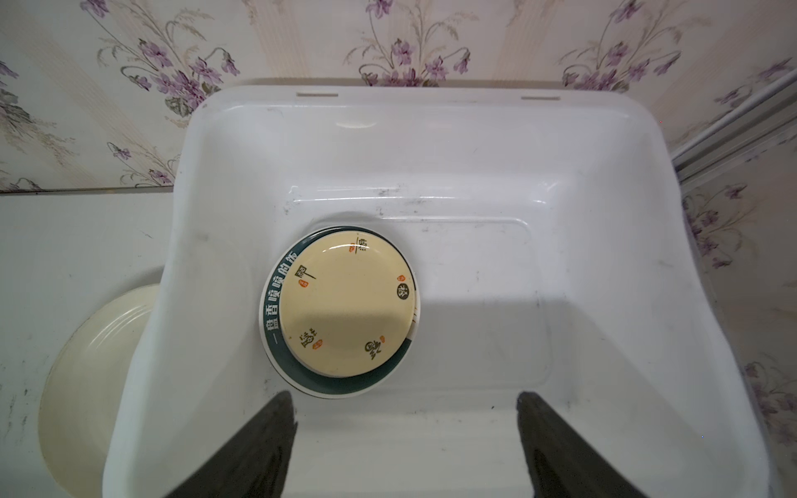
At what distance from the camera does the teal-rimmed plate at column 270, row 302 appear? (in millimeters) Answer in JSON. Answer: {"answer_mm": 322}
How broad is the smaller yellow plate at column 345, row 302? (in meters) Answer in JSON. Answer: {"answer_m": 0.155}
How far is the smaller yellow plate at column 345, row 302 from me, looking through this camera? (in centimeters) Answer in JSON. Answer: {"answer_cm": 33.2}
